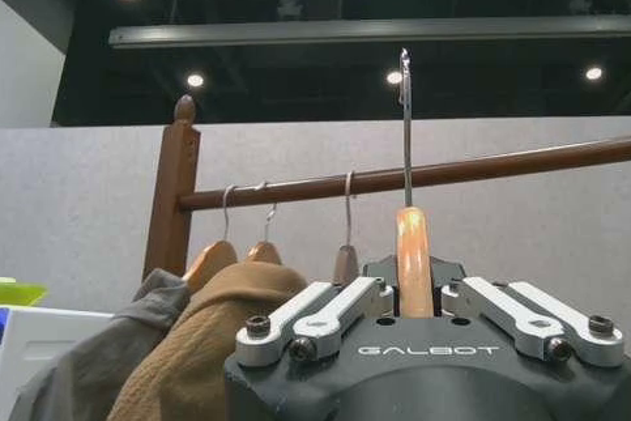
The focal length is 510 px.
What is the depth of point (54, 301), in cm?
209.0
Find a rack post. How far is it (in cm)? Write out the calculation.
Location: (166, 249)
Endpoints: (156, 185), (193, 190)
Size in pixels = √((193 − 156)² + (190 − 185)²) = 37 px
Actual size ≈ 4.7 cm
Depth = focal length × actual size ÷ size in pixels = 510 × 4.7 ÷ 37 = 64.8 cm
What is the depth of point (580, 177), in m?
2.214
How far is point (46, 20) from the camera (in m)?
3.813
